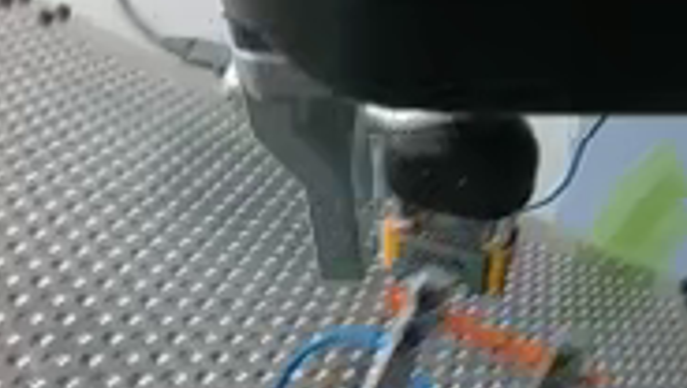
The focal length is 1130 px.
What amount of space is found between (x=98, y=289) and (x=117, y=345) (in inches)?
1.69

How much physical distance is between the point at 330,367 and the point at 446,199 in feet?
0.30

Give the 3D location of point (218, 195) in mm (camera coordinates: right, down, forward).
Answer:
(-69, 1, 647)

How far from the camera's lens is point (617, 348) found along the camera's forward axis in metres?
0.66

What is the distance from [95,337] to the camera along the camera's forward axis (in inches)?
18.37

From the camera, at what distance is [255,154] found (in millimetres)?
733

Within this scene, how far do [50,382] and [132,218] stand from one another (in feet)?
0.53

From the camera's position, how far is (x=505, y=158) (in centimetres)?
51.4

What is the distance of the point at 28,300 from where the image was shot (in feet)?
1.56

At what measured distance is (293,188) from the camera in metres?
0.71

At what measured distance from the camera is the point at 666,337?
0.71m

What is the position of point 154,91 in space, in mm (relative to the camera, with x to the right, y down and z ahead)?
(-124, -68, 775)

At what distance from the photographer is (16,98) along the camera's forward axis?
0.67 meters

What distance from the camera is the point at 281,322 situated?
536mm

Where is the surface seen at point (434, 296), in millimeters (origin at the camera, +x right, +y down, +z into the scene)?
(15, 17, 187)
